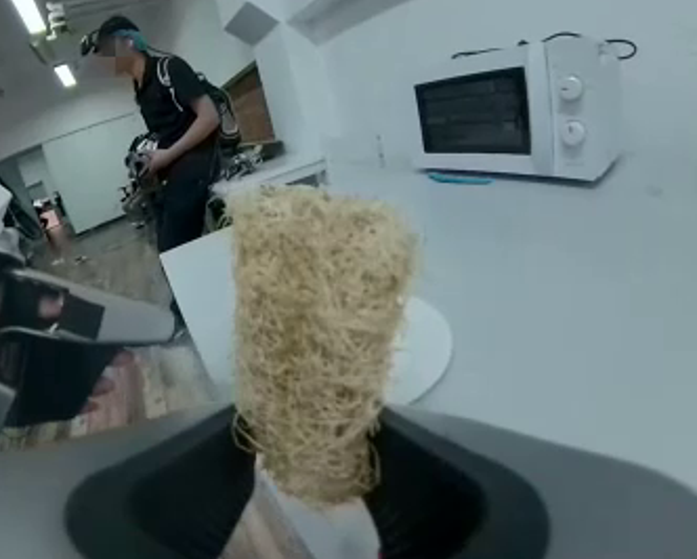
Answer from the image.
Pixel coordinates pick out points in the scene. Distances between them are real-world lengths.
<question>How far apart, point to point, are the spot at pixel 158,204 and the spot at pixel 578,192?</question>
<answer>152.1 centimetres.</answer>
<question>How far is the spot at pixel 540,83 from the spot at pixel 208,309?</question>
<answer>63.4 centimetres.</answer>
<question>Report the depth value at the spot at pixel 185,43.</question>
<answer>244.7 centimetres.</answer>
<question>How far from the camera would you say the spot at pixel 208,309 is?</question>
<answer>37.8 centimetres.</answer>
